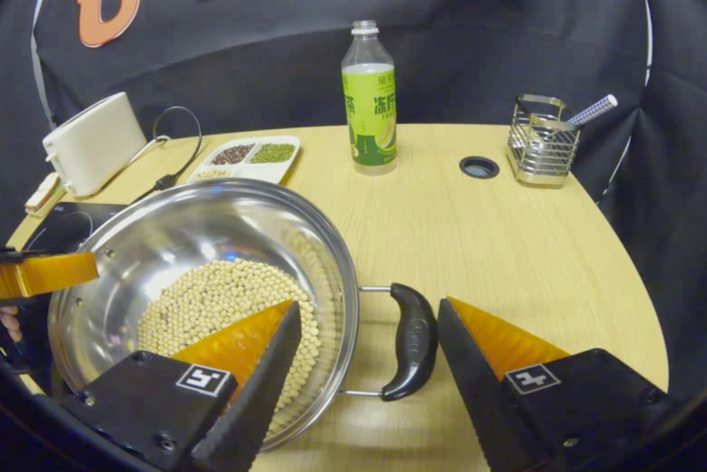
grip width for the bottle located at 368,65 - 0.058 m
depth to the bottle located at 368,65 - 0.295 m
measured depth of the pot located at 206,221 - 0.249 m
